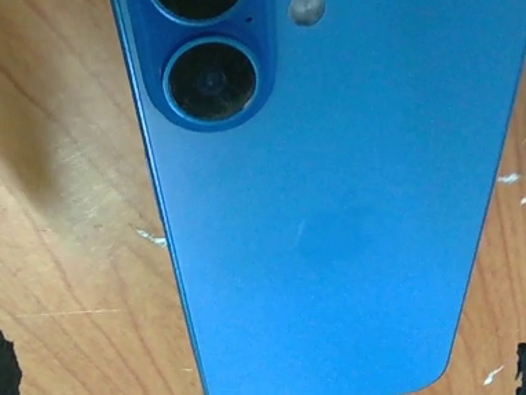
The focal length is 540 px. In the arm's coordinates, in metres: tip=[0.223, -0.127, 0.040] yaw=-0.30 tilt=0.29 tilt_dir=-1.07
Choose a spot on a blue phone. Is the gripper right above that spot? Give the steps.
Blue phone: pixel (327, 6)
Going straight down, the gripper lands at: (241, 254)
Gap right in the picture ≈ 0.016 m
Gap up in the picture ≈ 0.053 m
Picture right, in the arm's axes = (cos(yaw), sin(yaw)) = (cos(-0.30), sin(-0.30)) = (0.955, -0.296)
Picture up, in the arm's axes = (-sin(yaw), cos(yaw)) = (0.296, 0.955)
Move = gap right * picture right + gap up * picture up = 0.016 * (0.955, -0.296) + 0.053 * (0.296, 0.955) = (0.031, 0.046) m
New position = tip + move = (0.223, -0.127) + (0.031, 0.046) = (0.254, -0.081) m
Distance to move = sqrt(0.031^2 + 0.046^2) = 0.055 m
Lined up (within 0.02 m)? 0.055 >= 0.02, so no
